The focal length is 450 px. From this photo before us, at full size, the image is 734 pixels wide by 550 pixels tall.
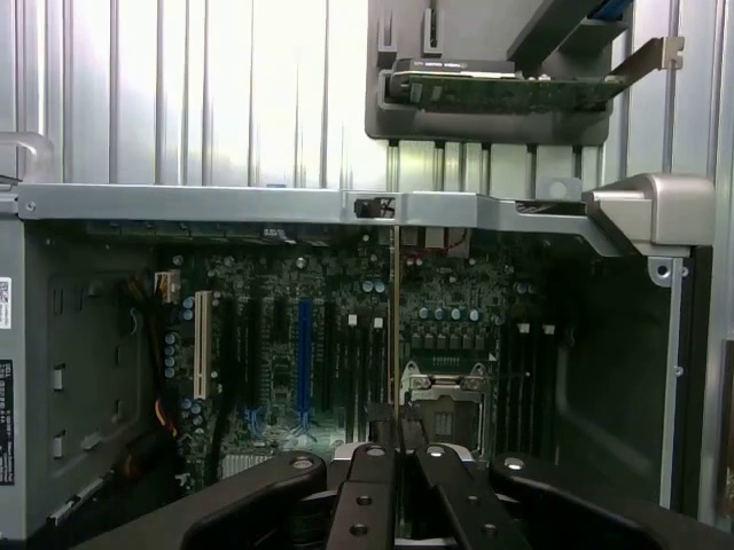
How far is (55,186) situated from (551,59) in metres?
0.37

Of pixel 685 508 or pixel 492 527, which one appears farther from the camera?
pixel 685 508

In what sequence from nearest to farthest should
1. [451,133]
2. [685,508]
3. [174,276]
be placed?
1. [685,508]
2. [174,276]
3. [451,133]

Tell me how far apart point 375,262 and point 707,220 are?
0.719ft

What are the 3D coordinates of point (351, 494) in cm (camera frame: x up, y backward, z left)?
(-4.1, -8.7, 0.3)

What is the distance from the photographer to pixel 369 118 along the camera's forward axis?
37.8 centimetres

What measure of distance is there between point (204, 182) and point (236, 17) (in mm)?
143

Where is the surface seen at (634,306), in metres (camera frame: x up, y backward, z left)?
(-0.015, -0.263, -0.158)

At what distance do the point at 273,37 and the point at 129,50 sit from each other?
0.12m

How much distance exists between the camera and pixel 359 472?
0.318 ft

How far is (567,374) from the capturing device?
36.2 centimetres

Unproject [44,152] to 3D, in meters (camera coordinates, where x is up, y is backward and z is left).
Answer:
(0.071, -0.249, 0.179)

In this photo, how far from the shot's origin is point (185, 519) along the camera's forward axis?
7.9 centimetres

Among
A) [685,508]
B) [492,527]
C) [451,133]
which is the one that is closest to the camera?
[492,527]

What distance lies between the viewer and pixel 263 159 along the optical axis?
1.249 feet

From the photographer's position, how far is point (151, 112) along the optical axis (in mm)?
379

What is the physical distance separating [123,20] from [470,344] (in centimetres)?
39.9

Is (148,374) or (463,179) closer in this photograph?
(148,374)

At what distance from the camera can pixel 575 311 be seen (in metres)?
0.35

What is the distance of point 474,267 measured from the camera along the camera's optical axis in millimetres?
371

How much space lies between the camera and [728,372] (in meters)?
0.39

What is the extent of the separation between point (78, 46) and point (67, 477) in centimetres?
34.2

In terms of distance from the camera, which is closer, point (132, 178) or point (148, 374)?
point (148, 374)
